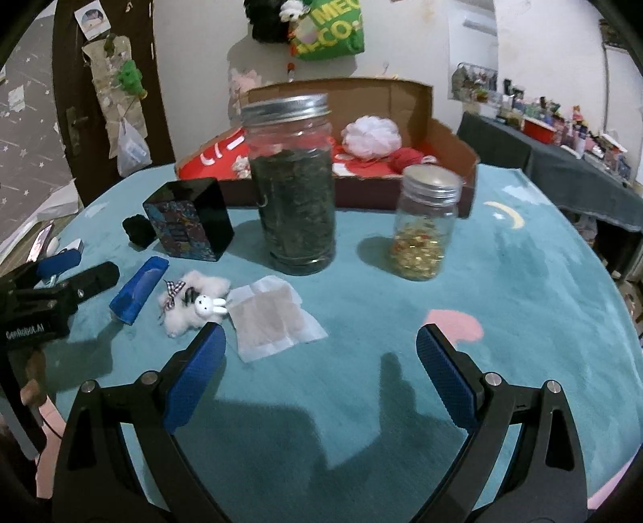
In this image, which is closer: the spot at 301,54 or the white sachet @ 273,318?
white sachet @ 273,318
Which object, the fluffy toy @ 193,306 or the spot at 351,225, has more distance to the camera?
spot at 351,225
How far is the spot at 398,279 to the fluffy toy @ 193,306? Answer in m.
0.148
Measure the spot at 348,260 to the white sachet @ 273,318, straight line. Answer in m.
0.080
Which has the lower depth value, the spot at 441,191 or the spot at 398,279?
spot at 441,191
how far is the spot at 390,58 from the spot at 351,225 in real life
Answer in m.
1.174
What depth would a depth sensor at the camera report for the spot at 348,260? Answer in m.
0.198
